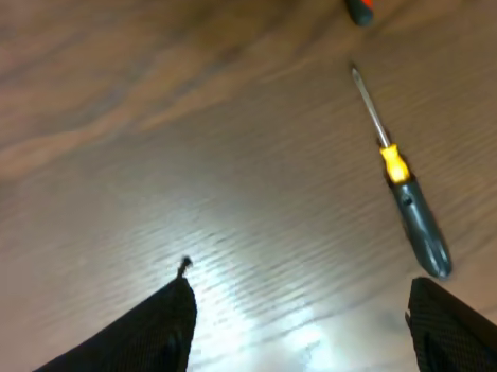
- the screwdriver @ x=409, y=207 depth (from camera) (mm): 212
- the screwdriver sideways correction (mm): right by 67
